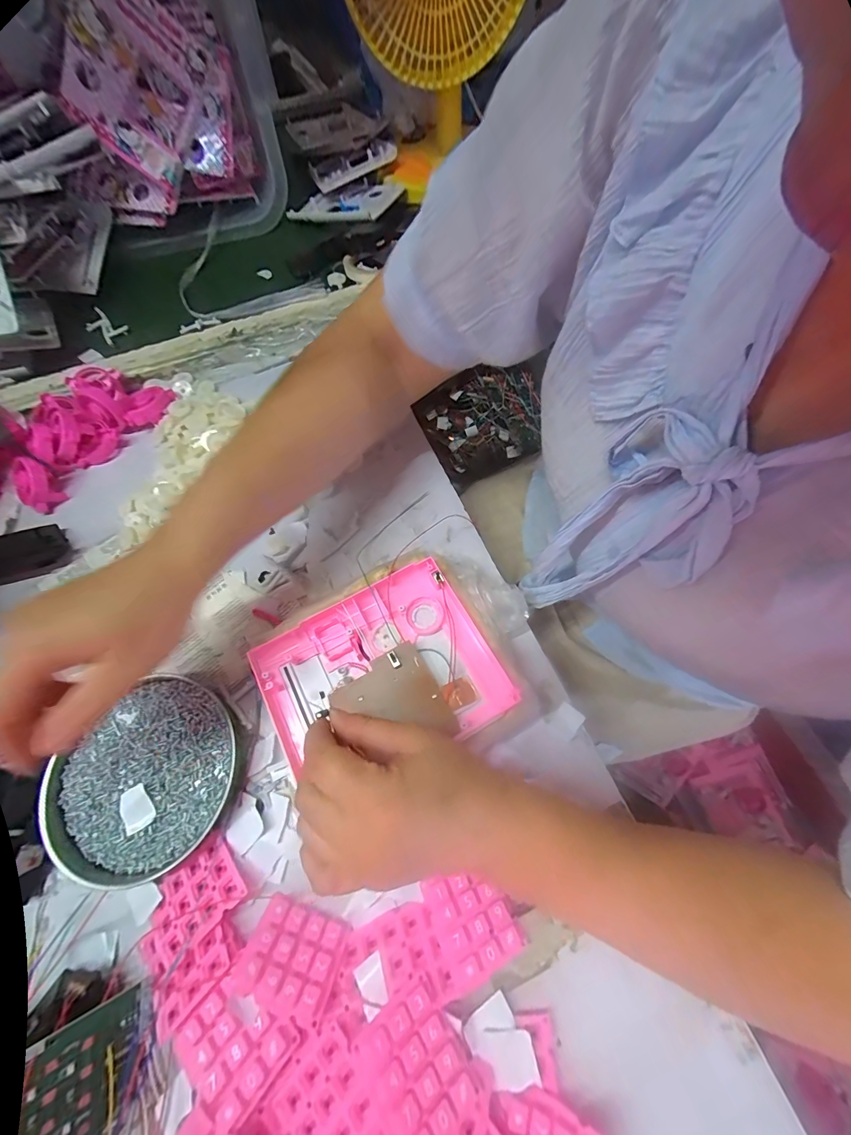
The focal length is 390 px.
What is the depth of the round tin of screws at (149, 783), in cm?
29.2
